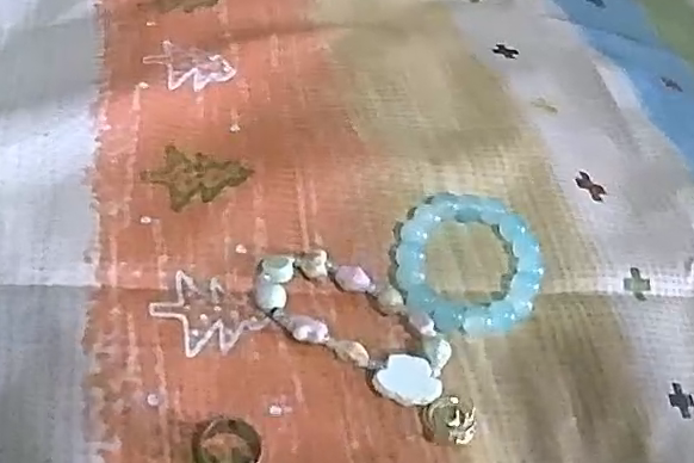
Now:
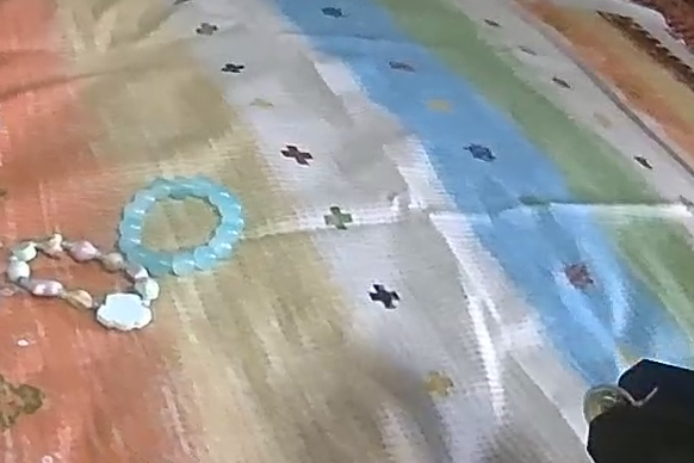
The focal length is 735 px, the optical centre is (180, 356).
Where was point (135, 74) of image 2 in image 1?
[397, 37]
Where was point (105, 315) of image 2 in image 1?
[385, 382]
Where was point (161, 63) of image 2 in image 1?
[423, 28]
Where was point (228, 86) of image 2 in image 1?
[504, 74]
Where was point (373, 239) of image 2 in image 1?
[671, 318]
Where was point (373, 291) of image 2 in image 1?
[671, 391]
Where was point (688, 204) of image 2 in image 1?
out of view
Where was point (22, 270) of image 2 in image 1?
[276, 297]
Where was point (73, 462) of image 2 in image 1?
out of view
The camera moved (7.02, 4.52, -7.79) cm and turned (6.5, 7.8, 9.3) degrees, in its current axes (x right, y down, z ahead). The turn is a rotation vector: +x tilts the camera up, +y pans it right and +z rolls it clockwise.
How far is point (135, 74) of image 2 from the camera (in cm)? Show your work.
Match in image 1: (397, 37)
Lens distortion: too large to triangulate
Estimated depth ≈ 46.4 cm
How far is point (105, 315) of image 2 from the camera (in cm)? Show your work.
Match in image 1: (385, 382)
Lens distortion: small
With the camera's turn undone = (385, 382) rotated by (-6.5, -7.8, -9.3) degrees = (290, 439)
Disparity in x = 290 − 105 = 185 px
Pixels from centre = 290 − 180 = 110 px
Depth = (focal length × move right − pixels from centre × move ahead) / disparity = (735 × 7.02 − 110 × (-7.79)) / 185 = (5159.7 − (-856.9)) / 185 = 6016.6 / 185 = 32.5 cm
